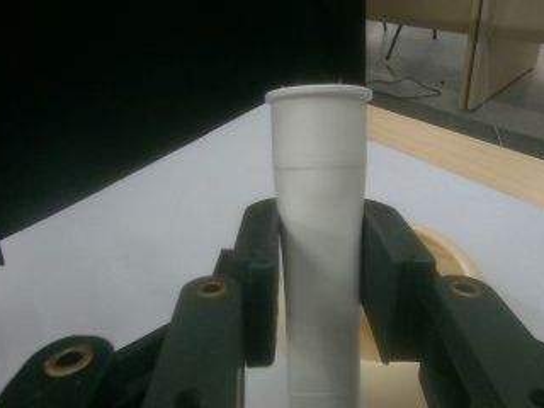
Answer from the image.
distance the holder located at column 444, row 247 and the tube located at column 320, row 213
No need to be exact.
Approx. 0.13 m
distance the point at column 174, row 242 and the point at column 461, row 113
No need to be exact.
Approx. 1.82 m
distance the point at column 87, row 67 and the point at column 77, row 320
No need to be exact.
Approx. 0.35 m
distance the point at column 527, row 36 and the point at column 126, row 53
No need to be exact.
Approx. 1.57 m
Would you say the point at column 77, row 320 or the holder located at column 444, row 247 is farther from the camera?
The point at column 77, row 320
